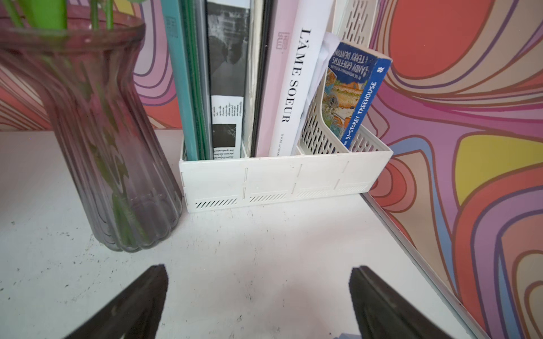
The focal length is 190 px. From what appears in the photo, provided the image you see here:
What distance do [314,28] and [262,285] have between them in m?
0.273

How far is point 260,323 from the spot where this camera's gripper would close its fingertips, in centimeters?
14.5

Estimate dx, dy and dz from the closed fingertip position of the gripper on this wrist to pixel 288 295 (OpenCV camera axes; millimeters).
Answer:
(30, 87, 127)

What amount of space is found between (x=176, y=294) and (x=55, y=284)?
12.4cm

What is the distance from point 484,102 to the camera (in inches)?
9.21

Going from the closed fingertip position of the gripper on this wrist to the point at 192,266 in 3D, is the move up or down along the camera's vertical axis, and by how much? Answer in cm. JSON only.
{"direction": "down", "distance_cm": 6.0}

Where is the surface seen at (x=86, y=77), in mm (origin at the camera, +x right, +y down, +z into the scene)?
(-113, -55, 122)

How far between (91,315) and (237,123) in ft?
0.786

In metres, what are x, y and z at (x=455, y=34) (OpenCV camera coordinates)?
(0.268, -0.173, 0.263)

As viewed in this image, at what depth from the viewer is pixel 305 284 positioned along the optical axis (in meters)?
0.233

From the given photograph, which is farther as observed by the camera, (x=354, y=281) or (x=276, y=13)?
(x=276, y=13)

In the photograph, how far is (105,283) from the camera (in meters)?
0.206

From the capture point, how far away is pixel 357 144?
15.04 inches

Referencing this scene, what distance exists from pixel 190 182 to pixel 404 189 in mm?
362

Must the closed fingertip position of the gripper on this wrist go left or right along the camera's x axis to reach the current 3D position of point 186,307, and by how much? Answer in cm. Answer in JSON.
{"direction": "left", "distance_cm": 8.1}

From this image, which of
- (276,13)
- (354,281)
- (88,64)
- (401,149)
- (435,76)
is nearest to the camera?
(354,281)

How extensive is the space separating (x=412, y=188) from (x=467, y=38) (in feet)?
0.678

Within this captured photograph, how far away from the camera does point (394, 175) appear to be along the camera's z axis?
360 mm

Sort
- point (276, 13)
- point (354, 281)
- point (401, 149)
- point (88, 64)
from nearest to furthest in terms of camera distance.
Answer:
point (354, 281) → point (88, 64) → point (276, 13) → point (401, 149)

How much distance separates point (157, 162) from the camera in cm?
20.0

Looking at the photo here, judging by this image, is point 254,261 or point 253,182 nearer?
point 254,261

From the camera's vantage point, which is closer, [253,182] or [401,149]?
[253,182]

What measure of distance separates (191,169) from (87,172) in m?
0.094

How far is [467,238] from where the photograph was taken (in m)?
0.260

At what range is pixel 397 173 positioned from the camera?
35.4 centimetres

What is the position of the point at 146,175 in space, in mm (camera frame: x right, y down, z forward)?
(-118, 6, 195)

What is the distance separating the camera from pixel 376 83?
0.923 feet
